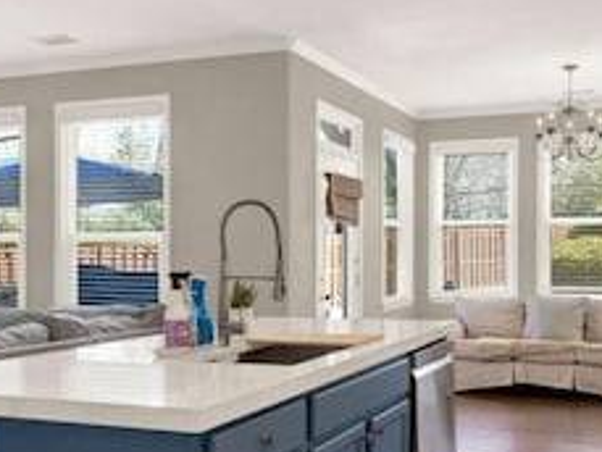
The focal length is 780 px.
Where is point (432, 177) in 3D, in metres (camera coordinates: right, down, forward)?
(1.36, -0.49, 7.84)

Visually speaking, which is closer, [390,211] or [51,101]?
[51,101]

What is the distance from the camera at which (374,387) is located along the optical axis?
107 inches

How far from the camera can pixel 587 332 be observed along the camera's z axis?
667 cm

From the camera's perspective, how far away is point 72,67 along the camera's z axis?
6069mm

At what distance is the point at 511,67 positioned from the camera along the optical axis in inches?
232

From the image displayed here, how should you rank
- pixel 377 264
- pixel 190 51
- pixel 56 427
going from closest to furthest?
pixel 56 427
pixel 190 51
pixel 377 264

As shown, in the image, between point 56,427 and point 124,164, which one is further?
point 124,164

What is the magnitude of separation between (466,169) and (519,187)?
0.59 meters

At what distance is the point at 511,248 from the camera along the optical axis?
7565 mm

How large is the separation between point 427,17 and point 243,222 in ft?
6.03

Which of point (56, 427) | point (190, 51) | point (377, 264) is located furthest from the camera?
point (377, 264)

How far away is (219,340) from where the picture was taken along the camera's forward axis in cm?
294

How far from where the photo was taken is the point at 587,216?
23.9 feet

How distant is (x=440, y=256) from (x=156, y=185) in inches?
126

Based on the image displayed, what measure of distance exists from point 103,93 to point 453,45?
101 inches

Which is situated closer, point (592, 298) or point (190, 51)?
point (190, 51)

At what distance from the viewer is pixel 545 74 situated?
6114mm

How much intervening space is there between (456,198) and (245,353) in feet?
17.2

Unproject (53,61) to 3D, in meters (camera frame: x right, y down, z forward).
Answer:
(-1.78, -1.20, 6.05)

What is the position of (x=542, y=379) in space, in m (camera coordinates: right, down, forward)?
(2.07, 1.31, 6.41)

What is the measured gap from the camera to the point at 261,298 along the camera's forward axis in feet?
17.5

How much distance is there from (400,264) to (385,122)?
4.71 ft
